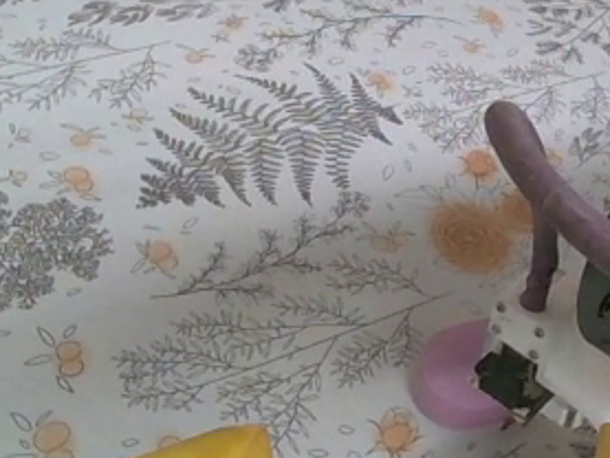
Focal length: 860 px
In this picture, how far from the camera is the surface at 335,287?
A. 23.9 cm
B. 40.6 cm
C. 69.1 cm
B. 40.6 cm
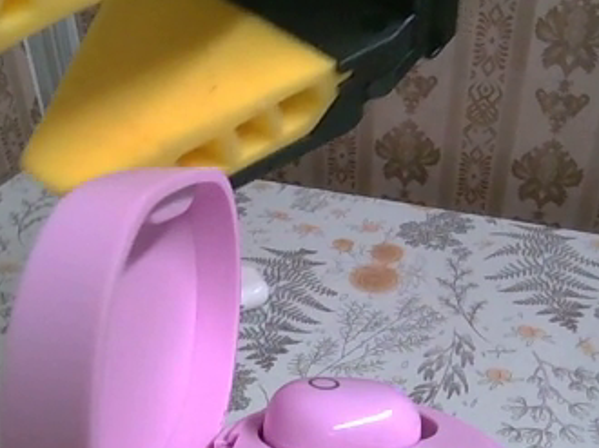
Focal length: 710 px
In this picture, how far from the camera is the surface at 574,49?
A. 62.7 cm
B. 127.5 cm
A. 62.7 cm
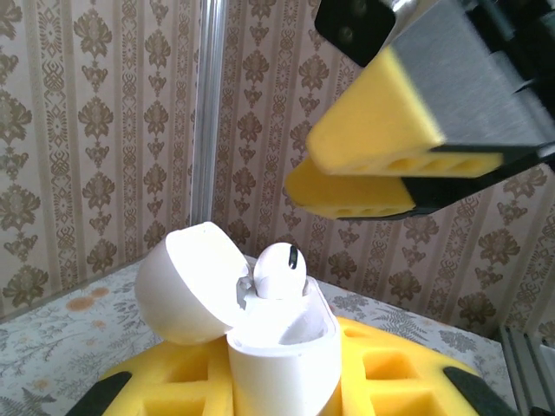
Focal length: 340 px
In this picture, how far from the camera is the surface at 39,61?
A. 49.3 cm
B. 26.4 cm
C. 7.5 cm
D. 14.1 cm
A. 49.3 cm
